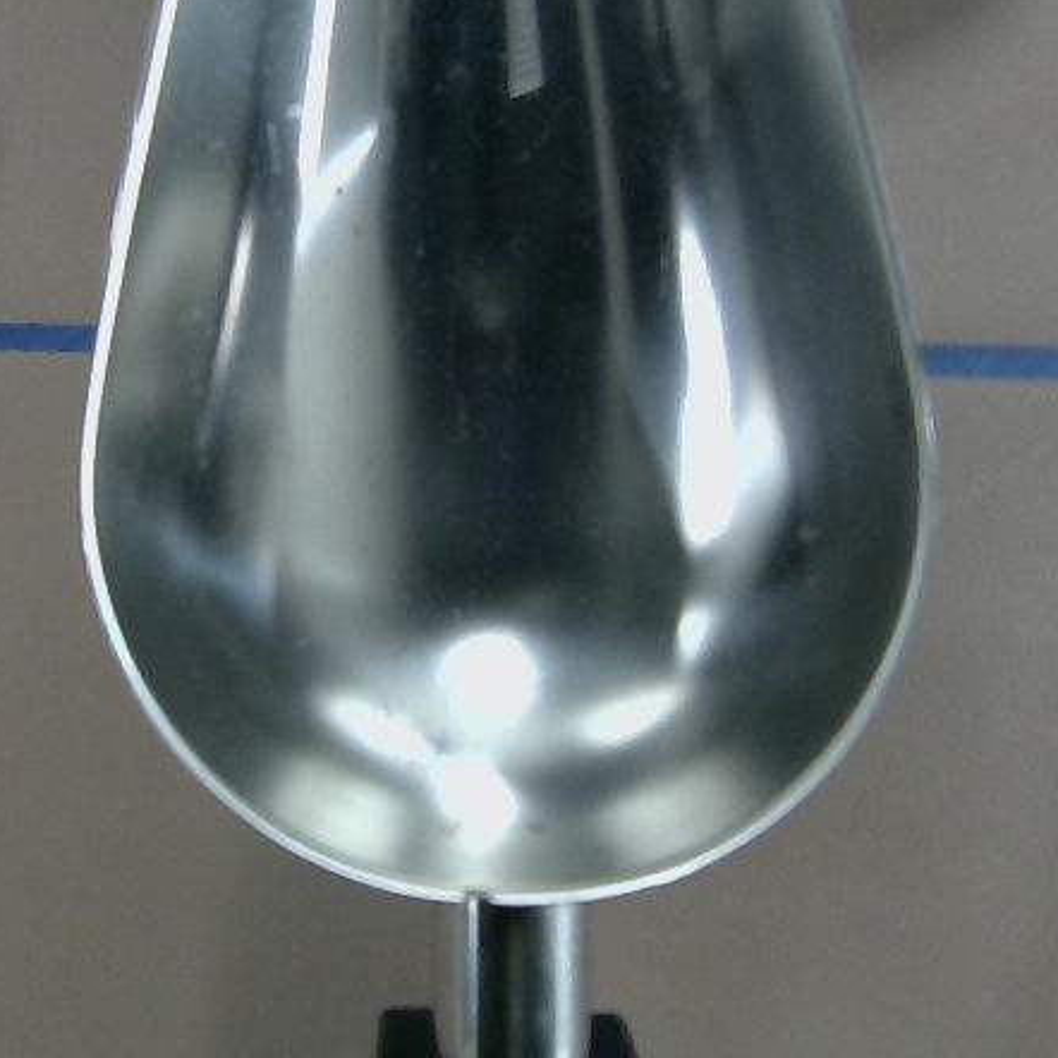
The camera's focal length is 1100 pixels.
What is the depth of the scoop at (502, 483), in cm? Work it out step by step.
Physical span: about 8.2 cm
Endpoints: (84, 483), (927, 483)
Apparent span = 927 - 84 = 843 px
Depth = focal length * physical span / apparent span = 1100 * 8.2 / 843 = 10.7 cm
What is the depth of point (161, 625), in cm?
10.7
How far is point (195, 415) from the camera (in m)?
0.110
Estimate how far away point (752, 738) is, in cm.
10.4
